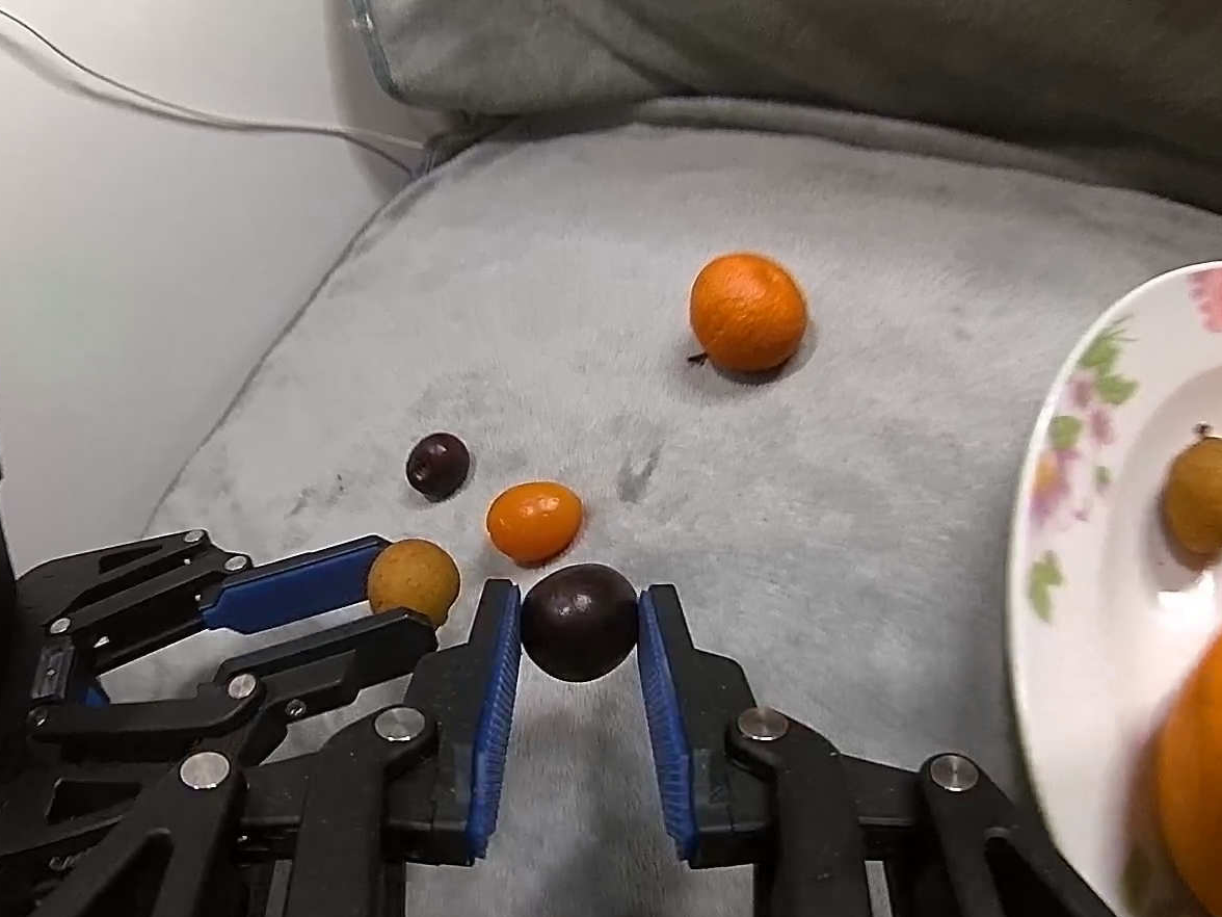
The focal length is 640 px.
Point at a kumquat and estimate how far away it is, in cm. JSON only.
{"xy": [533, 520], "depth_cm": 18.7}
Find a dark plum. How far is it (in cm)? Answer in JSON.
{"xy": [580, 621], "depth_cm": 12.1}
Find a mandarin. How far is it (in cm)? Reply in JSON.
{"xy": [746, 312], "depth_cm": 17.9}
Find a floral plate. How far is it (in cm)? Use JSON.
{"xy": [1077, 449], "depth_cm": 11.0}
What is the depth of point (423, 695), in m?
0.089
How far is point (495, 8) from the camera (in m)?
0.298
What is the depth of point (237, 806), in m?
0.062
